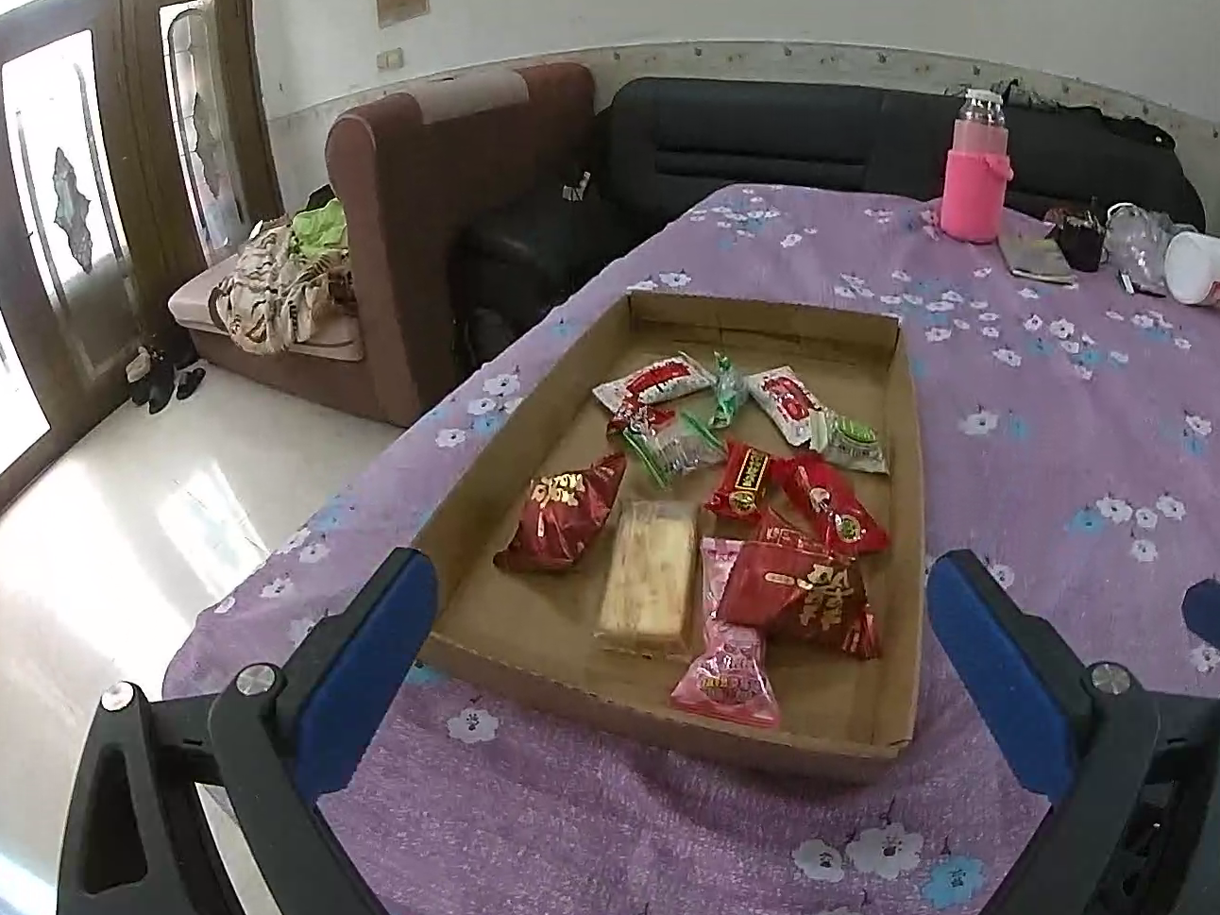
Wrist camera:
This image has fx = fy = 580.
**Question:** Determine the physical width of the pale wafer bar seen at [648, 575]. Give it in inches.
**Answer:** My estimate is 1.5 in.

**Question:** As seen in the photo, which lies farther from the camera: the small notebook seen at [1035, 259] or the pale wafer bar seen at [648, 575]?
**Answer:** The more distant is the small notebook.

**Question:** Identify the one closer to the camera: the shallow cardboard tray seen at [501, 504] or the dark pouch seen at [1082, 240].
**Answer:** The shallow cardboard tray, it seems.

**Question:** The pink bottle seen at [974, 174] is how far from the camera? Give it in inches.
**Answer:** 23.3 in or so.

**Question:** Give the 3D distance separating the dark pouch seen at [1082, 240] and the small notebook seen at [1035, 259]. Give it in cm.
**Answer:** approx 7.7 cm

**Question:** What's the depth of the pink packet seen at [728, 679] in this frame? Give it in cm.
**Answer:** About 18.9 cm from the camera.

